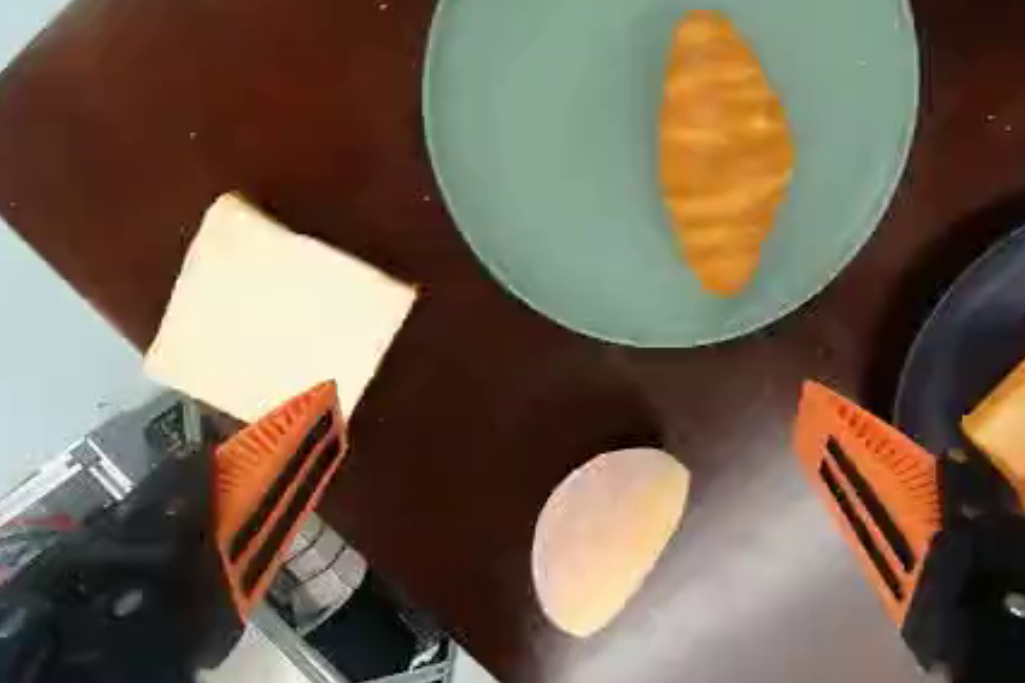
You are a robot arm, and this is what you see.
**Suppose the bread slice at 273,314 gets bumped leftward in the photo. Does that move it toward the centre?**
No

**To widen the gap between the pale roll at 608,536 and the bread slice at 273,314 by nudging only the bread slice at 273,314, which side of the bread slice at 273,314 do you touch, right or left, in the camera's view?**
Right

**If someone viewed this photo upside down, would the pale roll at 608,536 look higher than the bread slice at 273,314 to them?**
Yes

